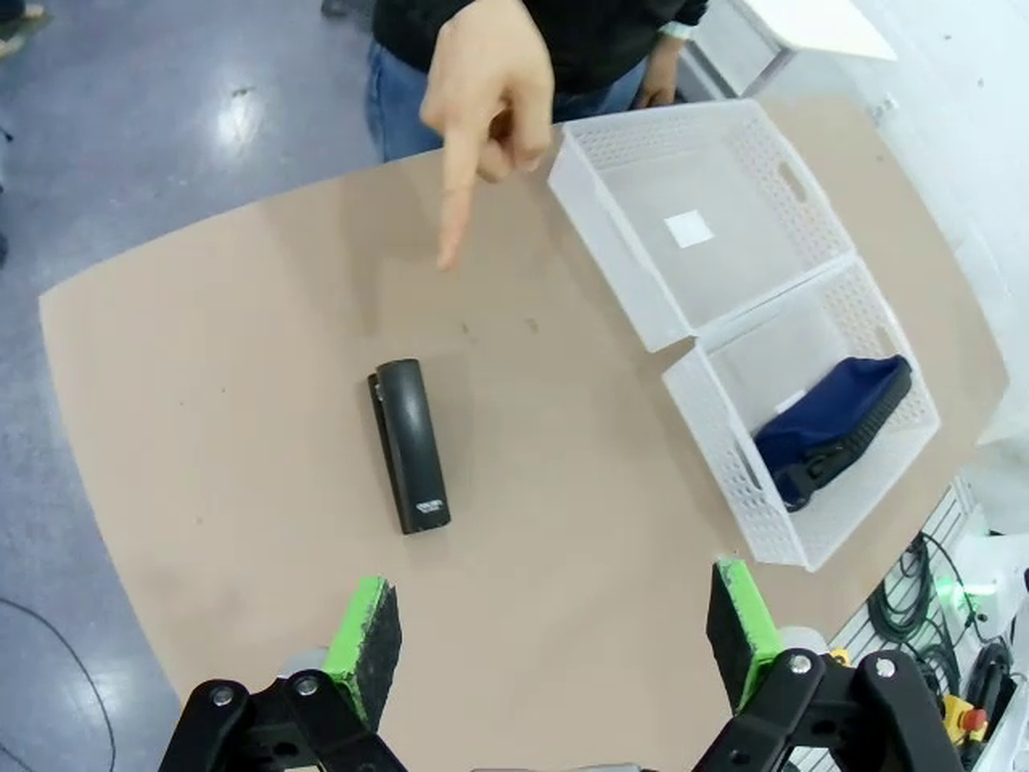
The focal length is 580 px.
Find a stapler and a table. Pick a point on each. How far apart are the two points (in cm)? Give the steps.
Stapler: pixel (410, 447), depth ~ 36.4 cm
Table: pixel (211, 402), depth ~ 37.0 cm
Gap in the image plane ~ 15.2 cm
Depth gap = 37.0 - 36.4 = 0.6 cm
Distance = sqrt(gap in the image plane**2 + depth gap**2) = sqrt(15.2**2 + 0.6**2) = 15.2 cm
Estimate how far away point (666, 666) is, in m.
0.436
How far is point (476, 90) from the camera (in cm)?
29.4
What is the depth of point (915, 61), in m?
1.420
